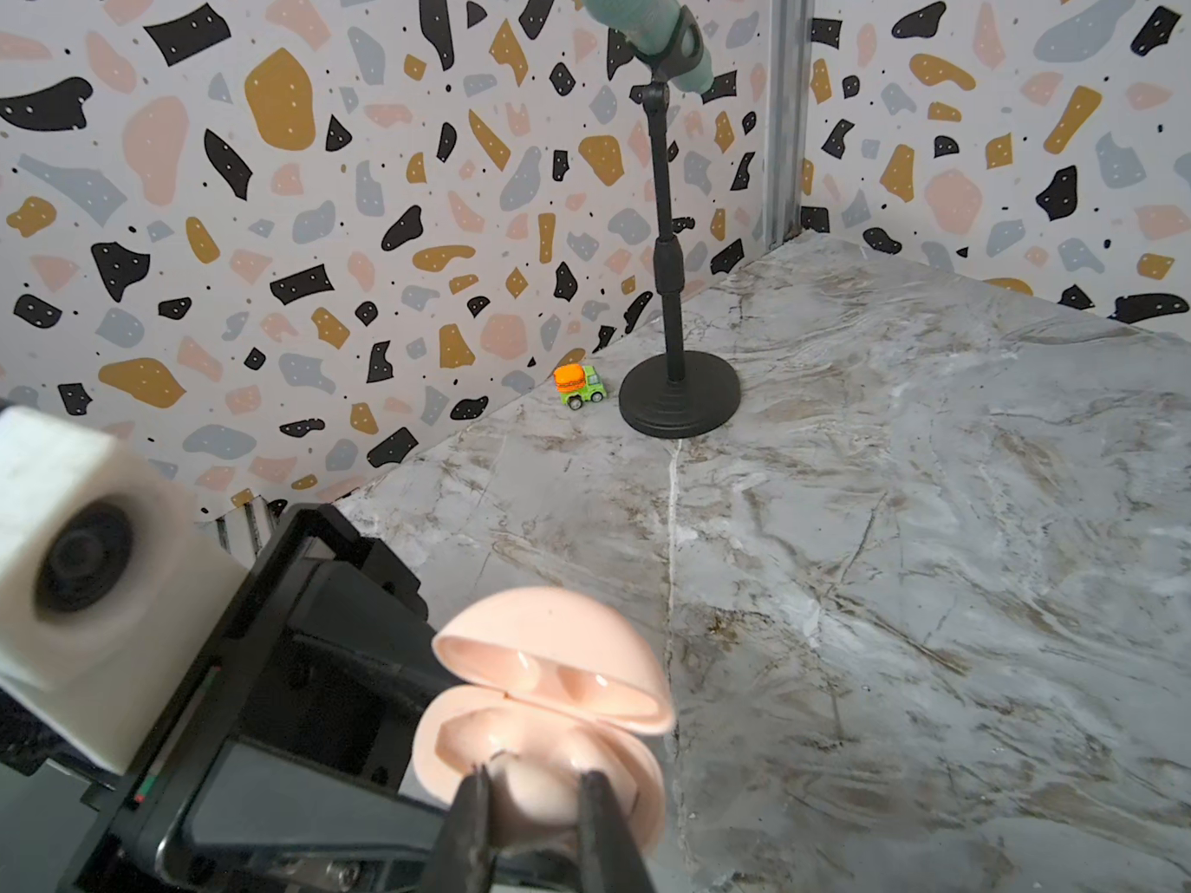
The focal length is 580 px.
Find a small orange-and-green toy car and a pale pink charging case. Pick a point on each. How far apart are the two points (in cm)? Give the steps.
Small orange-and-green toy car: pixel (578, 384), depth ≈ 58.4 cm
Pale pink charging case: pixel (561, 666), depth ≈ 10.7 cm
Offset in the image plane ≈ 12.1 cm
Depth offset = 58.4 - 10.7 = 47.7 cm
Total distance = sqrt(offset in the image plane^2 + depth offset^2) = sqrt(12.1^2 + 47.7^2) = 49.2 cm
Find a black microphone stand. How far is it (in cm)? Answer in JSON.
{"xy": [677, 395], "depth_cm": 55.1}
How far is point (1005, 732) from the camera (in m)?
0.32
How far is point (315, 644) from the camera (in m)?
0.14
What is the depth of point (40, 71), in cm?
40.5
